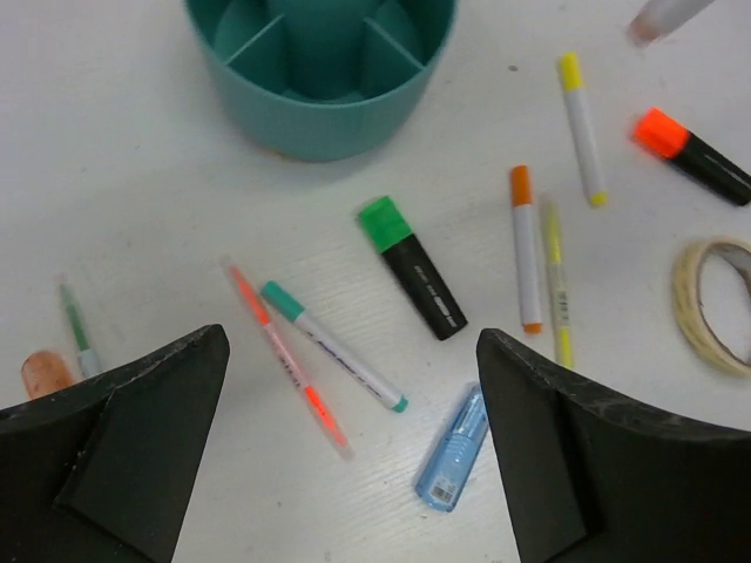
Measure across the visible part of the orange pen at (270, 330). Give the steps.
Real size ≈ 15.4 cm
Opposite edges: (226, 259), (348, 456)
Size in the image = √((348 - 226)² + (456 - 259)²) = 232 px
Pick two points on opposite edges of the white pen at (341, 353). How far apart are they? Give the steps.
Real size ≈ 12.3 cm
Opposite edges: (264, 285), (404, 409)
Size in the image = √((404 - 264)² + (409 - 285)²) = 187 px
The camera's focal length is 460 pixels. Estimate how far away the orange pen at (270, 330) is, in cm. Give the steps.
Depth = focal length × real size / size in the image = 460 × 15.4 / 232 = 30.5 cm
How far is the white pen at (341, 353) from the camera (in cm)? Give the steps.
Depth = focal length × real size / size in the image = 460 × 12.3 / 187 = 30.3 cm
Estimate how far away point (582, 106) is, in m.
0.358
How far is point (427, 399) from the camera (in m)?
0.313
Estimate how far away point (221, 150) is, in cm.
32.2
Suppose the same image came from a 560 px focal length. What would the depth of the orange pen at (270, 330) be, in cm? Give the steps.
Depth = focal length × real size / size in the image = 560 × 15.4 / 232 = 37.2 cm
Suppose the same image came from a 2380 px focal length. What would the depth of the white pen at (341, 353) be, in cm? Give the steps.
Depth = focal length × real size / size in the image = 2380 × 12.3 / 187 = 156.5 cm
